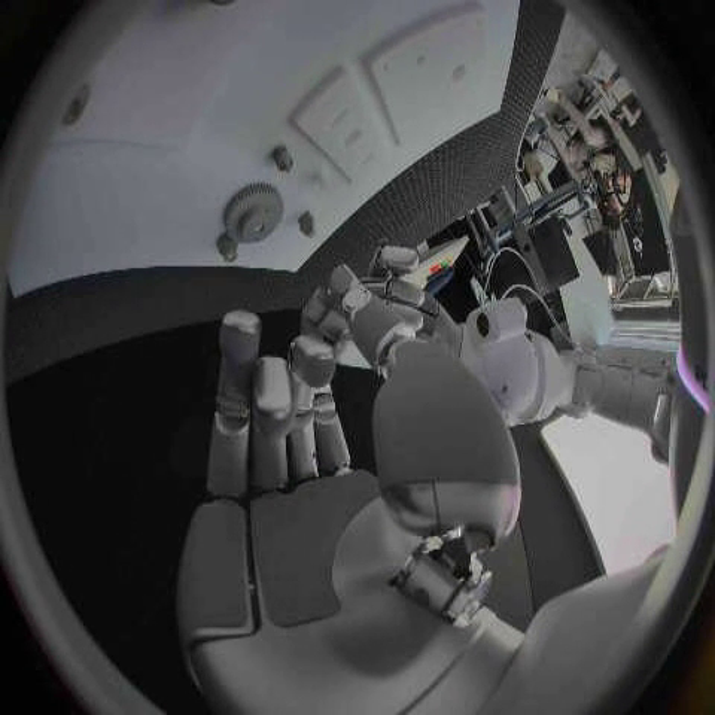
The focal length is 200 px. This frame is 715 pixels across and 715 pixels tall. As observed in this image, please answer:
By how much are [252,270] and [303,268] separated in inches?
4.26

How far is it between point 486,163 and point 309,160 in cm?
35.3

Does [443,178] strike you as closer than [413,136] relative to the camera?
No

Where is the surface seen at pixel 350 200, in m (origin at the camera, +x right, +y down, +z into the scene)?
(-0.001, -0.169, 0.241)

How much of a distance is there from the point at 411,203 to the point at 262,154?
290 mm

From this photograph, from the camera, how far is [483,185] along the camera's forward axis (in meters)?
0.347

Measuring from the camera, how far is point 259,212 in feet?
0.514

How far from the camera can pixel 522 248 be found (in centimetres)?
79.1

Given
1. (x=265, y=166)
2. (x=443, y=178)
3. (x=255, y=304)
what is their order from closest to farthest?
(x=265, y=166) < (x=443, y=178) < (x=255, y=304)

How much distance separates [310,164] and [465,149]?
25.2cm

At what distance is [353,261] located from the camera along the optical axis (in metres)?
0.447

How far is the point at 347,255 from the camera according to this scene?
1.327 feet

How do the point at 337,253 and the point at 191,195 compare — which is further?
the point at 337,253

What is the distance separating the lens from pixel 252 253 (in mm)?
228

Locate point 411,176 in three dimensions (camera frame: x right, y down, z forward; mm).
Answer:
(90, -216, 247)

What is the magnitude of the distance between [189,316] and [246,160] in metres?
0.223

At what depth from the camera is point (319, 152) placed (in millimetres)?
148

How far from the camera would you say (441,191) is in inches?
12.61

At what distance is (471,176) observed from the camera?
29.8cm

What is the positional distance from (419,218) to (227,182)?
0.399 m

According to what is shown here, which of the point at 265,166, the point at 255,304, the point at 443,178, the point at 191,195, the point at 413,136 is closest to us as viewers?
the point at 191,195

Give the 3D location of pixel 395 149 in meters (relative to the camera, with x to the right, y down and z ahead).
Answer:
(0.051, -0.191, 0.181)

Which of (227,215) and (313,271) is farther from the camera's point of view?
(313,271)
